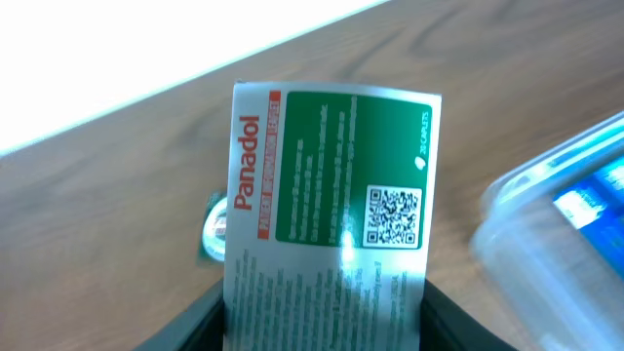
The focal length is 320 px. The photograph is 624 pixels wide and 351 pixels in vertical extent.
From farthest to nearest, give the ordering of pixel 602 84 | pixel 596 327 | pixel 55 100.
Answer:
pixel 55 100, pixel 602 84, pixel 596 327

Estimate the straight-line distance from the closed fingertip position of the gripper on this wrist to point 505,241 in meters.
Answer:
0.23

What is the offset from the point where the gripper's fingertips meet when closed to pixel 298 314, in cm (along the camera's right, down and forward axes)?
(-0.3, -0.2, -2.3)

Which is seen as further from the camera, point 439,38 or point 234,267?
point 439,38

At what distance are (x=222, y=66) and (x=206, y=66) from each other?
21 mm

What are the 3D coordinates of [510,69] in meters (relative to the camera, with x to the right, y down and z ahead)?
(0.211, -0.115, 0.338)

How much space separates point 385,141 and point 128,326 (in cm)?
31.3

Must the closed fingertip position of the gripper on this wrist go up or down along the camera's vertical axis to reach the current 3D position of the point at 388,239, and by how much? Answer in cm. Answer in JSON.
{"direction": "up", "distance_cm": 2.0}

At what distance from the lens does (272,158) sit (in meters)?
0.07

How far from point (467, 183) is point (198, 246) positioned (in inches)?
10.23

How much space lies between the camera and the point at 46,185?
37.2 cm

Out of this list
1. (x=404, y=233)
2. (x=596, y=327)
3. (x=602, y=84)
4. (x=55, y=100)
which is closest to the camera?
(x=404, y=233)

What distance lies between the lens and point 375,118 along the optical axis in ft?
0.23

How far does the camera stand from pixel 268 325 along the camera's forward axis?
7.3 centimetres

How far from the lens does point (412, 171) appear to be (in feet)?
0.23

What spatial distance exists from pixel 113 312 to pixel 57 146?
0.24 meters

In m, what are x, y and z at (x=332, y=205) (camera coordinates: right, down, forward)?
(0.004, 0.006, 0.071)

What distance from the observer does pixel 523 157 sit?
292 millimetres

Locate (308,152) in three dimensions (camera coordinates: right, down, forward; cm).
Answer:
(-0.1, -0.5, 7.1)

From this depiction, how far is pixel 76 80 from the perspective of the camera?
36.1cm

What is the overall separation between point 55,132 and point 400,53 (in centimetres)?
45.2

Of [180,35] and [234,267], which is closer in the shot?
[234,267]

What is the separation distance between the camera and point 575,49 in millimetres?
336

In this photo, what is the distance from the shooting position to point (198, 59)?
0.39 metres

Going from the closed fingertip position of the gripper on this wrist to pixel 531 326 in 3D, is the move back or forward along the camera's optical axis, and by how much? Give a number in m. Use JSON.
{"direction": "forward", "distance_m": 0.137}

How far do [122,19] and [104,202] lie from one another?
195 millimetres

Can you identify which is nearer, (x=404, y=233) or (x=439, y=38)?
(x=404, y=233)
